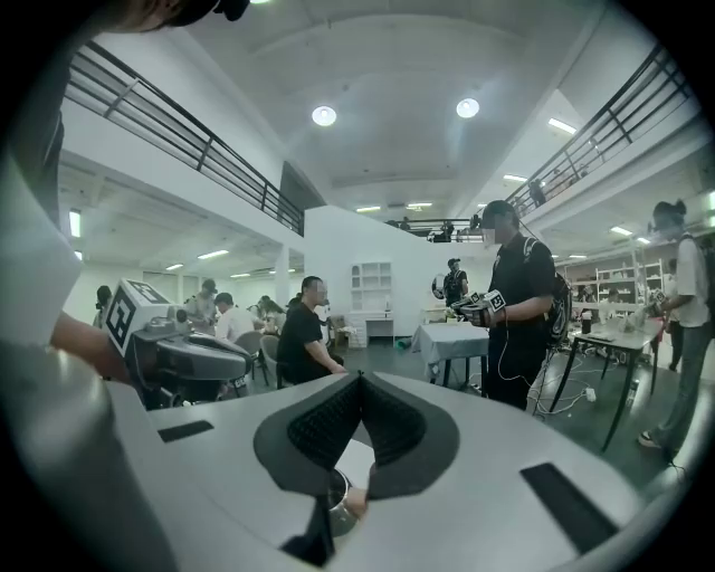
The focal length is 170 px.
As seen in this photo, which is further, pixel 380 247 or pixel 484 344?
pixel 380 247

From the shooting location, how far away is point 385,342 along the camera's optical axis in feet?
13.653

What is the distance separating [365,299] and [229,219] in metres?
3.411

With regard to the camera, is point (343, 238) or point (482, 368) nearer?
point (482, 368)

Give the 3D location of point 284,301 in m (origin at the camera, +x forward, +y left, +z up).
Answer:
(3.805, 1.772, -0.321)

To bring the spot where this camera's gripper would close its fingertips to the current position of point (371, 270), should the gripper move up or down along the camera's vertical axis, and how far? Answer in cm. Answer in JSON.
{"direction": "up", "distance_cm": 47.5}

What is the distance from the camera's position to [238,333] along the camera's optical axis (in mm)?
1787

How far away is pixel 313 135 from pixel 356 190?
3.156 meters

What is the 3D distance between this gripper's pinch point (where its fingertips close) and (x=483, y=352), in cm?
157.2

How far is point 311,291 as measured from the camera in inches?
63.33

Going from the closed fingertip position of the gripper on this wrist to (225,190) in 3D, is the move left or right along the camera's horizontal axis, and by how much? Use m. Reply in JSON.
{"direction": "left", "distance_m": 2.388}

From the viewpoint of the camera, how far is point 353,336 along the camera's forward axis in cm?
393.6

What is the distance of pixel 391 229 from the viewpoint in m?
4.305

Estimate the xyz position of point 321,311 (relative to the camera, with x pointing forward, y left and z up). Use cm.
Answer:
(358.6, 82.1, -51.1)

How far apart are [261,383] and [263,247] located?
355.2 cm

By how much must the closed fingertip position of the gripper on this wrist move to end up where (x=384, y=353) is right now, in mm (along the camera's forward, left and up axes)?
(3314, -553, -1347)

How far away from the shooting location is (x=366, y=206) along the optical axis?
7.942 meters

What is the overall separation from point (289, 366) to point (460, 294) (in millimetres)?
2781

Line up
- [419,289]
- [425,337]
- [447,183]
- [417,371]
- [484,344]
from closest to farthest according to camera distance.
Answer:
[484,344] → [425,337] → [417,371] → [419,289] → [447,183]

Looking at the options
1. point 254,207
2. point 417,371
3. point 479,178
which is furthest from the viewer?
point 479,178

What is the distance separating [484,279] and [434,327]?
583.9 cm

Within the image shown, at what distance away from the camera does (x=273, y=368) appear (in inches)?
52.75

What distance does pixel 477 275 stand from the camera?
5.857m

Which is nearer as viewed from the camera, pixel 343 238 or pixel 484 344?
pixel 484 344

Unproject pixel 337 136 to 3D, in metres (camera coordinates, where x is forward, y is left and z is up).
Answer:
(4.037, 0.631, 4.506)

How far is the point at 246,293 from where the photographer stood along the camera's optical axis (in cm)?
628.6

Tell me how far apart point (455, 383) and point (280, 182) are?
20.887 feet
